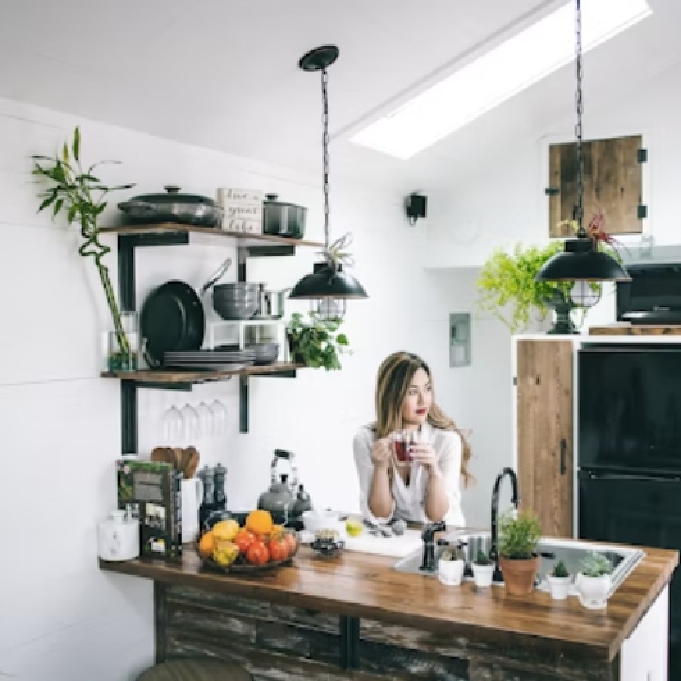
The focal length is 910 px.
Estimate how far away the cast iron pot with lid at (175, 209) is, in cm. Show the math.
Edge pixels: (117, 204), (220, 208)
Physical span ≈ 35.5 cm
Apparent span = √((220 − 117)² + (208 − 204)²) = 103 px
Depth = focal length × physical span ÷ apparent span = 910 × 35.5 ÷ 103 = 313.6 cm
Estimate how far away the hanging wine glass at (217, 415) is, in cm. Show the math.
Edge pixels: (216, 399), (221, 435)
Physical span ≈ 15.3 cm
Apparent span = √((221 − 216)² + (435 − 399)²) = 36 px
Depth = focal length × physical span ÷ apparent span = 910 × 15.3 ÷ 36 = 386.8 cm
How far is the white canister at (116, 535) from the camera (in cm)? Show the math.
Edge pixels: (118, 509), (117, 562)
Physical span ≈ 18.2 cm
Apparent span = √((118 − 117)² + (562 − 509)²) = 53 px
Depth = focal length × physical span ÷ apparent span = 910 × 18.2 ÷ 53 = 312.5 cm
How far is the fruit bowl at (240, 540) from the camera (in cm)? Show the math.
Edge pixels: (199, 555), (294, 532)
Physical span ≈ 32.7 cm
Apparent span = √((294 − 199)² + (555 − 532)²) = 98 px
Depth = focal length × physical span ÷ apparent span = 910 × 32.7 ÷ 98 = 303.6 cm
